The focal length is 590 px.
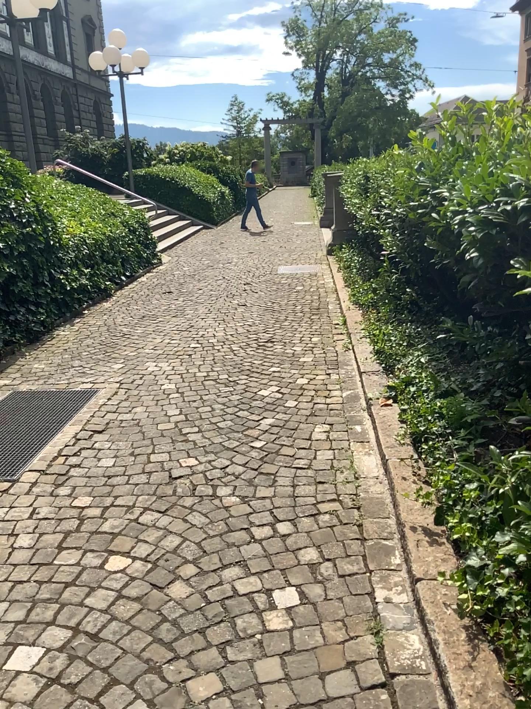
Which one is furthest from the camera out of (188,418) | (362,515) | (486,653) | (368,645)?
(188,418)

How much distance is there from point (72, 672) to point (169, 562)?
58cm

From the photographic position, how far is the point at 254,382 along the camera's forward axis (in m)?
4.16

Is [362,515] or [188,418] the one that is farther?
[188,418]

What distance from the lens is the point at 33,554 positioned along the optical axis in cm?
238

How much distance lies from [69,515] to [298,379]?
197 centimetres

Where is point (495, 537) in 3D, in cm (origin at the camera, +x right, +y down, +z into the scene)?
(77, 63, 196)

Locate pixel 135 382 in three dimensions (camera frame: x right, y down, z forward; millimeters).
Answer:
(-921, 253, 4203)

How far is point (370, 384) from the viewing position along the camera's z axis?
3.97 meters

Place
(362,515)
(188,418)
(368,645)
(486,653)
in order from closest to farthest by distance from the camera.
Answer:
(486,653), (368,645), (362,515), (188,418)

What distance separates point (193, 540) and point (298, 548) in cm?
44

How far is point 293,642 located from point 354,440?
1.45m

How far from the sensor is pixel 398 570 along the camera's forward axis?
216 centimetres

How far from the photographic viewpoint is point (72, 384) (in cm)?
420

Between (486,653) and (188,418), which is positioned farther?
(188,418)

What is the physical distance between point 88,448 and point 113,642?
148cm

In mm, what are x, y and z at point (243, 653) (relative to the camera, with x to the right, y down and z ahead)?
(-67, 972, 1865)

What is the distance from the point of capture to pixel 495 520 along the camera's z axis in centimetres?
204

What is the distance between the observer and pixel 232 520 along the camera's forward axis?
2559mm

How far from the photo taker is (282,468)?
299cm

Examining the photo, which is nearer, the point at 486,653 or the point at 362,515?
the point at 486,653

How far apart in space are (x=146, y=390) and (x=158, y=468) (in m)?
1.11

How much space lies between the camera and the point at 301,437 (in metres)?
3.31
